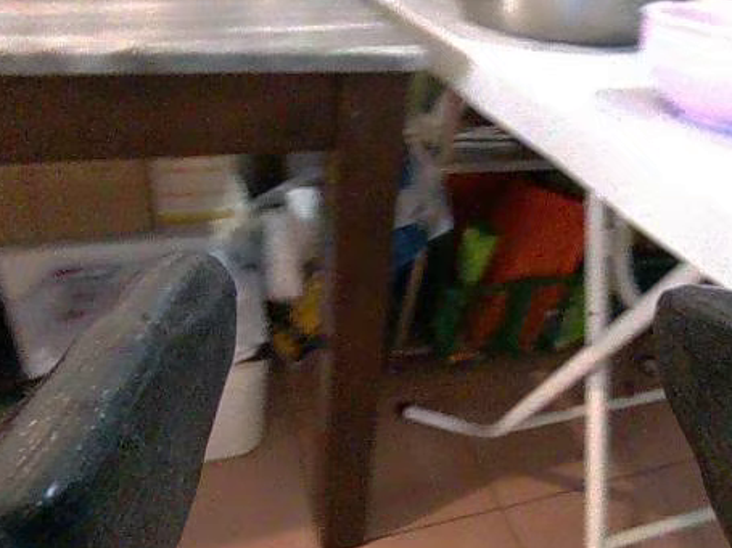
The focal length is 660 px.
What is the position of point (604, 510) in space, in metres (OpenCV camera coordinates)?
(0.294, 0.291, 0.794)

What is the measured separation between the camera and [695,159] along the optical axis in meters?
0.375

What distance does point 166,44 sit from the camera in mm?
486

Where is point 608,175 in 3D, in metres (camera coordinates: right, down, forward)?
(0.155, -0.063, 0.407)

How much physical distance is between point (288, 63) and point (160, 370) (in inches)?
18.37

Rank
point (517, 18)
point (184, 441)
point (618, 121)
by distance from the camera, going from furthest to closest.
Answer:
point (517, 18) → point (618, 121) → point (184, 441)

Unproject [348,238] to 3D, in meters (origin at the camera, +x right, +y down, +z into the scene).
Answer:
(-0.016, -0.035, 0.641)

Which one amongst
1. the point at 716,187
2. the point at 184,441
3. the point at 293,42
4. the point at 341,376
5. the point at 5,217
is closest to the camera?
the point at 184,441

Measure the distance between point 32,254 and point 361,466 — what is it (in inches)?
22.93

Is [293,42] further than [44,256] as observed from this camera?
No

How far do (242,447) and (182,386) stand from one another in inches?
41.13

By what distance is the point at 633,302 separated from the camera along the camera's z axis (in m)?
0.764

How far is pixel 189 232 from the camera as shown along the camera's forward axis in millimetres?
1068

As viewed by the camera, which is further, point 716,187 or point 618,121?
point 618,121

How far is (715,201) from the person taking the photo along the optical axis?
1.080ft

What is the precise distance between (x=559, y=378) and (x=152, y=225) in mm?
670

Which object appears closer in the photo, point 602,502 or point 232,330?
point 232,330

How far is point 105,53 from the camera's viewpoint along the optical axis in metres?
0.464

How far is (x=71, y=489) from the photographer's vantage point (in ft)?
0.191

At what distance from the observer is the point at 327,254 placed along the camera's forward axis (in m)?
0.680

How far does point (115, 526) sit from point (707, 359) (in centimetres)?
7.3

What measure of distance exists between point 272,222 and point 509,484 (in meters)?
0.570

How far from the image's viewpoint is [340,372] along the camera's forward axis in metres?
0.742
